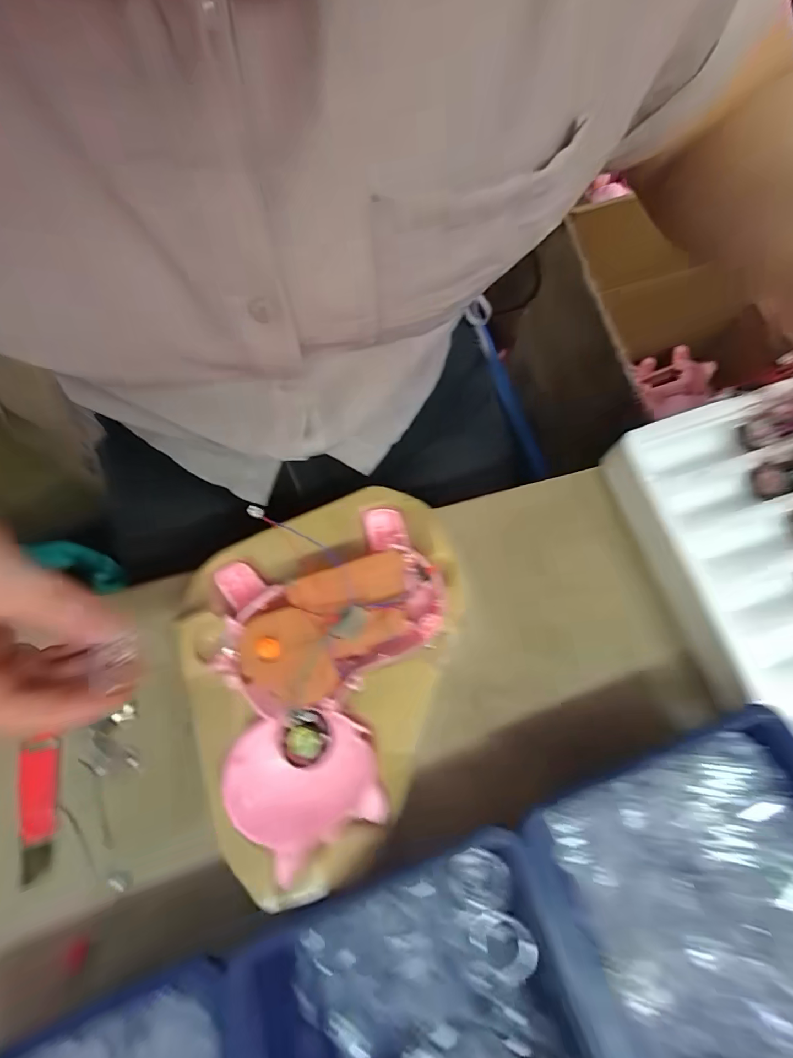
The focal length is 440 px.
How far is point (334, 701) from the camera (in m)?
0.211
